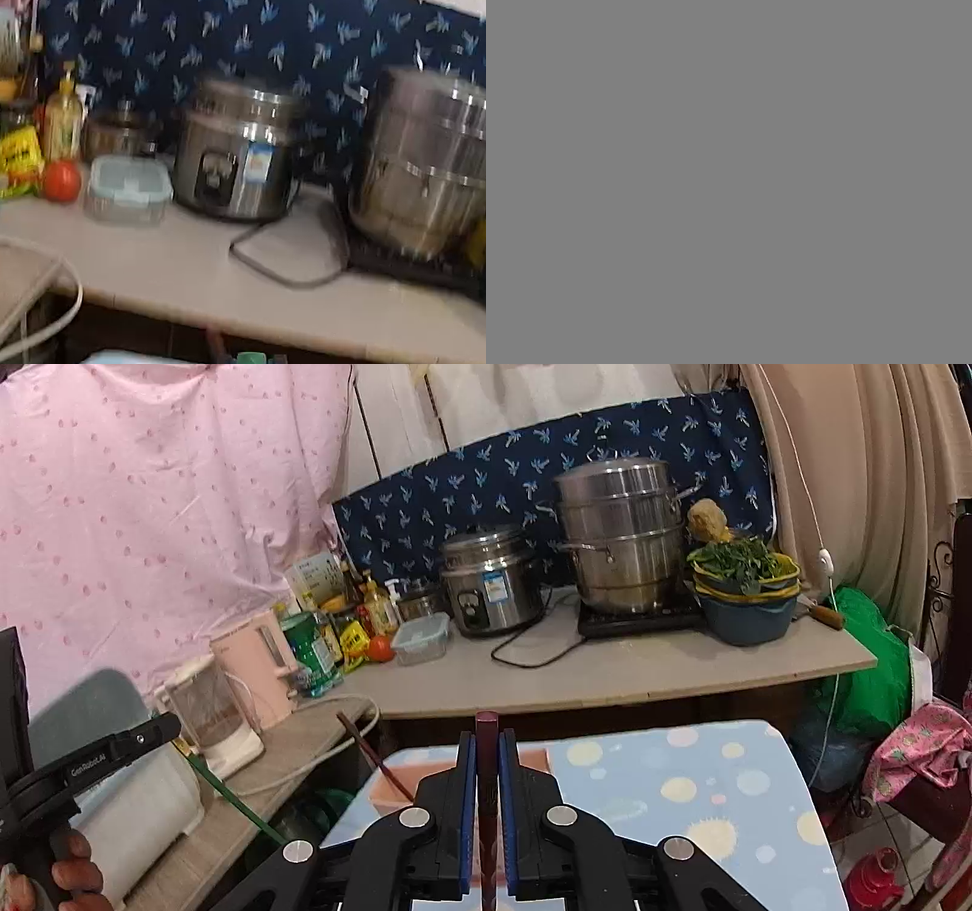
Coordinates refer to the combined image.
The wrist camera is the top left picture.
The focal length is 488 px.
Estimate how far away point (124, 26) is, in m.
1.082
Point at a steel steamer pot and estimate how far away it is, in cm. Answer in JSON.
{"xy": [433, 170], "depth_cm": 78.4}
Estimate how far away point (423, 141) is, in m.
0.779
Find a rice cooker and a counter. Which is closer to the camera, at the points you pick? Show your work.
Rice cooker: at (239, 158), depth: about 88.0 cm
Counter: at (330, 298), depth: about 77.2 cm
Comparison: 77.2 < 88.0
Closer to the camera: counter
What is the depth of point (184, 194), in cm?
93.9
